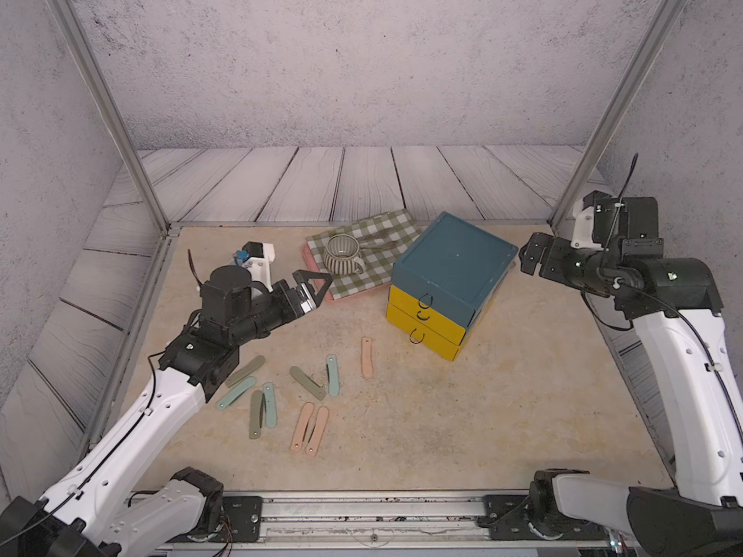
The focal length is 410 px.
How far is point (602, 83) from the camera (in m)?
0.95
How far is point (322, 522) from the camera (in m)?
0.75
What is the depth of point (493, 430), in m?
0.85
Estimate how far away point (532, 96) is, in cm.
97.5
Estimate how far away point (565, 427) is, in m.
0.85
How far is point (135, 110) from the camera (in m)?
0.99
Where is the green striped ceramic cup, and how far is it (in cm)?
(341, 257), 106.1 cm
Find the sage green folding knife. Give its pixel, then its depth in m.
(257, 397), 0.892 m
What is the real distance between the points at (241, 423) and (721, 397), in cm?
76.5
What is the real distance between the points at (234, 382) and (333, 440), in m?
0.25
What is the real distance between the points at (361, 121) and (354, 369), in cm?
59.9
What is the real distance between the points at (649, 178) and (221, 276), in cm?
92.4
